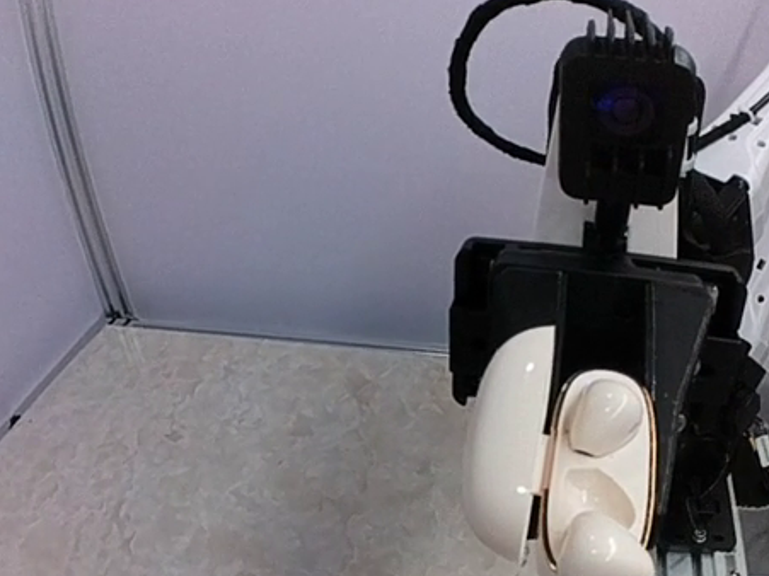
[request] Could you estimate how far the earbud at pixel (609, 413) is from the camera?
[reply] The depth is 11.8 centimetres.
[request] gripper aperture needed for the earbud at pixel (609, 413)?
[reply] 1.3 centimetres or so.
